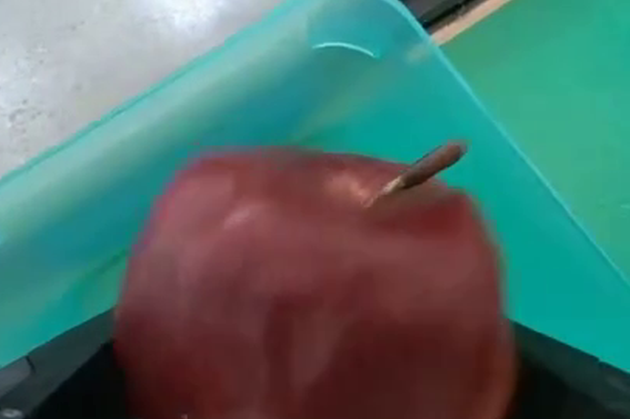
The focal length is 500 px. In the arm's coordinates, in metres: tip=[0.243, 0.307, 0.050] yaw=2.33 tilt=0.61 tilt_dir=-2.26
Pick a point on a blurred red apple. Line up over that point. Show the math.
Blurred red apple: pixel (319, 327)
Spot straight below the gripper: (300, 318)
Gap right in the image ≈ 0.004 m
Gap up in the image ≈ -0.005 m
Image right, in the arm's axes = (cos(yaw), sin(yaw)) = (cos(2.33), sin(2.33)) = (-0.688, 0.725)
Image up, in the arm's axes = (-sin(yaw), cos(yaw)) = (-0.725, -0.688)
Move = gap right × image right + gap up × image up = 0.004 × (-0.688, 0.725) + (-0.005) × (-0.725, -0.688) = (0.001, 0.006) m
Target = tip + move = (0.243, 0.307) + (0.001, 0.006) = (0.244, 0.313) m
Length of the move = √(0.001² + 0.006²) = 0.006 m
Lined up already (within 0.02 m)? 0.006 < 0.02, so yes
